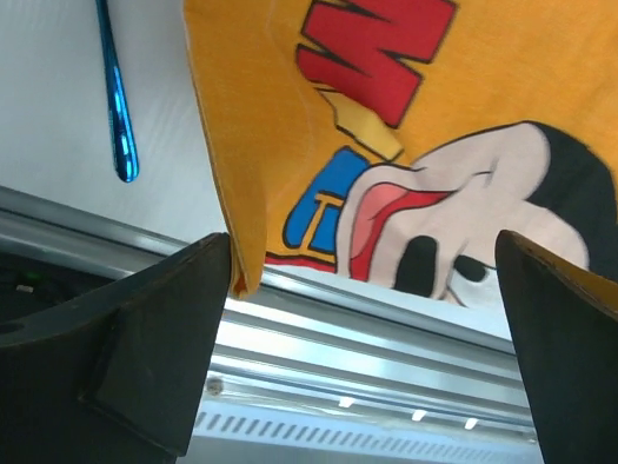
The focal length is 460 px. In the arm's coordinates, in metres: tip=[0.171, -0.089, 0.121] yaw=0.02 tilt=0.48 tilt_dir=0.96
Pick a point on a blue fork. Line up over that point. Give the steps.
Blue fork: at (124, 145)
Where the gripper would land: (306, 132)
Error right in the image ≈ -0.090 m
Error up in the image ≈ -0.004 m
Image right, in the arm's axes = (cos(yaw), sin(yaw)) = (cos(0.02), sin(0.02)) = (1.000, 0.020)
Image up, in the arm's axes = (-sin(yaw), cos(yaw)) = (-0.020, 1.000)
Move = error right × image right + error up × image up = -0.090 × (1.000, 0.020) + (-0.004) × (-0.020, 1.000) = (-0.090, -0.006) m
Goal = tip + move = (0.171, -0.089) + (-0.090, -0.006) = (0.081, -0.095) m
Length of the move = √((-0.090)² + (-0.006)²) = 0.090 m
Lined up already (within 0.02 m)? 0.090 ≥ 0.02, so no
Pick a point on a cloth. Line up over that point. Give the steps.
Cloth: at (430, 75)
Where the gripper would land: (306, 132)
Error right in the image ≈ 0.074 m
Error up in the image ≈ 0.019 m
Image right, in the arm's axes = (cos(yaw), sin(yaw)) = (cos(0.02), sin(0.02)) = (1.000, 0.020)
Image up, in the arm's axes = (-sin(yaw), cos(yaw)) = (-0.020, 1.000)
Move = error right × image right + error up × image up = 0.074 × (1.000, 0.020) + 0.019 × (-0.020, 1.000) = (0.074, 0.020) m
Goal = tip + move = (0.171, -0.089) + (0.074, 0.020) = (0.245, -0.069) m
Length of the move = √(0.074² + 0.020²) = 0.077 m
Lined up already (within 0.02 m)? 0.077 ≥ 0.02, so no
